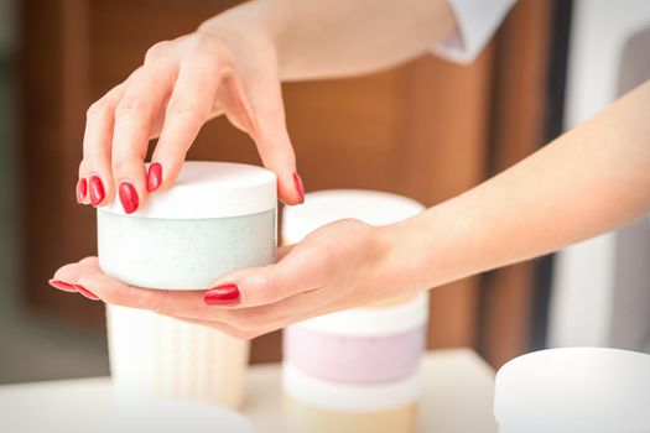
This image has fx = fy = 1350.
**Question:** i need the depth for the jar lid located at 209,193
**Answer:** 0.69m

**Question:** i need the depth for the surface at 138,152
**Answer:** 0.71m

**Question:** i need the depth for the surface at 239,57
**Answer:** 0.79m

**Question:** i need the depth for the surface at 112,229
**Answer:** 0.71m

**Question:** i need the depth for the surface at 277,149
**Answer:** 0.77m

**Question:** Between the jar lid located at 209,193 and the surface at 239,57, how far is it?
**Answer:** 0.13m

